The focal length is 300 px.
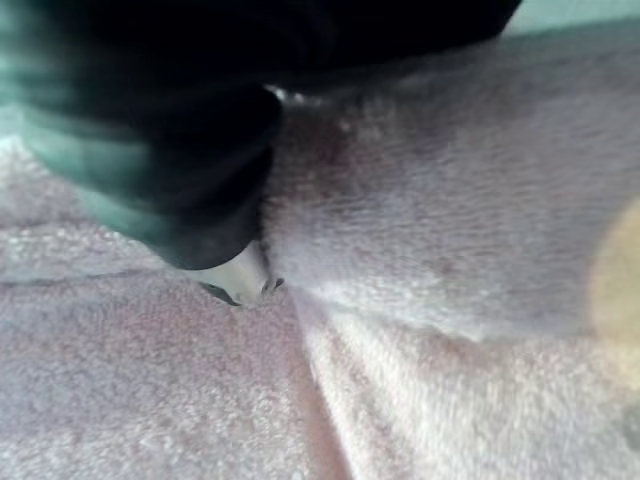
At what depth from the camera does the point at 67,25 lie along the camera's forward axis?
0.039 metres

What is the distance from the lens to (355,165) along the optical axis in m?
0.091

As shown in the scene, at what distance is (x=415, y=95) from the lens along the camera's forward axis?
82mm

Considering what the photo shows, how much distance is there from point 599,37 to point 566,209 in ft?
0.158

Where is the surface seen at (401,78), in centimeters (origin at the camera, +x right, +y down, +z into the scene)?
(2.3, -4.5, 8.0)

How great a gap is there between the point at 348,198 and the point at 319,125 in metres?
0.023

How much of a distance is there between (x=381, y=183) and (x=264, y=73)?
0.160 feet

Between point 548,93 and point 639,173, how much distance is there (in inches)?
1.47

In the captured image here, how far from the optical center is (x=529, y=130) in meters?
0.087

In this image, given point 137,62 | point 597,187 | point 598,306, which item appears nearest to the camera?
point 137,62

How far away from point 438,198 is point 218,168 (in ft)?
0.231

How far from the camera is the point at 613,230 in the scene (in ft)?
0.319

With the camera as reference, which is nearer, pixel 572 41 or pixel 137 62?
pixel 137 62

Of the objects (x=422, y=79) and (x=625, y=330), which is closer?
(x=422, y=79)

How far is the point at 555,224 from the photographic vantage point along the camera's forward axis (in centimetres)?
10.0

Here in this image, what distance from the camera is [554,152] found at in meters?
0.090

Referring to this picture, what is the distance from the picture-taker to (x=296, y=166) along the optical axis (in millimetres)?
88

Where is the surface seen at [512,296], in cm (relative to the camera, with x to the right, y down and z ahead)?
(7.6, 1.7, 11.4)

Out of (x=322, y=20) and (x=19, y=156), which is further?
(x=19, y=156)

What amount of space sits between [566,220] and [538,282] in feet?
0.086

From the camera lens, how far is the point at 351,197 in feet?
0.310

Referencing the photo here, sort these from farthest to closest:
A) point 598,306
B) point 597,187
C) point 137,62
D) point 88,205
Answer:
point 598,306
point 597,187
point 88,205
point 137,62

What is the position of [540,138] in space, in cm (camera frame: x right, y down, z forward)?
(6.7, -3.3, 8.8)
